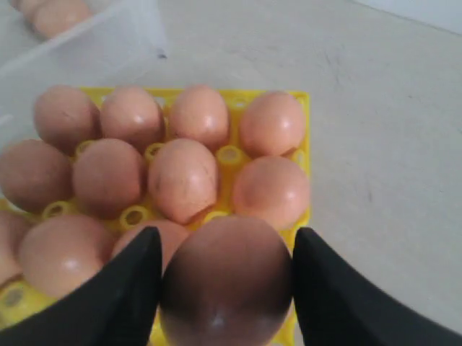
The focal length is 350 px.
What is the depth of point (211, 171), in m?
0.197
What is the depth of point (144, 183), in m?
0.211
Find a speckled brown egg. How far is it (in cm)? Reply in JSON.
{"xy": [198, 117], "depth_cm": 21.8}
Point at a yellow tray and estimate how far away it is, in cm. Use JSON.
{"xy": [22, 302], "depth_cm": 17.4}
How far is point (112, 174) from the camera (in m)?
0.195
